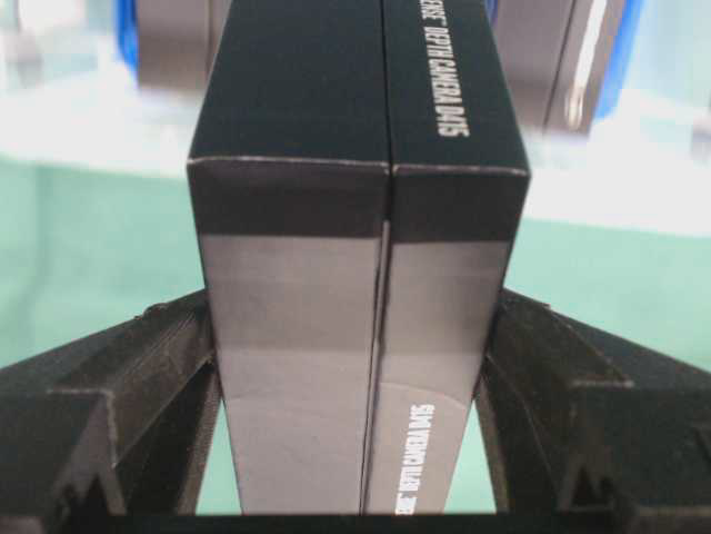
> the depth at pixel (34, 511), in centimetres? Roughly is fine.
8 centimetres.
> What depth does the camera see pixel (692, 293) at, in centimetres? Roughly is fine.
47 centimetres.
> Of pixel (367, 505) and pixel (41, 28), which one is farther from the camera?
Pixel (41, 28).
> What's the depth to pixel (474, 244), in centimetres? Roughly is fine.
11 centimetres.
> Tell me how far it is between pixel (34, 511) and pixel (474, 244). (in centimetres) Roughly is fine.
7 centimetres.
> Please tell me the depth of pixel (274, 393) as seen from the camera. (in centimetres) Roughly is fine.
14 centimetres.
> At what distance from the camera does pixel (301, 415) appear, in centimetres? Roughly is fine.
14 centimetres.
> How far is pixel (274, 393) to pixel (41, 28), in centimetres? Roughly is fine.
25 centimetres.
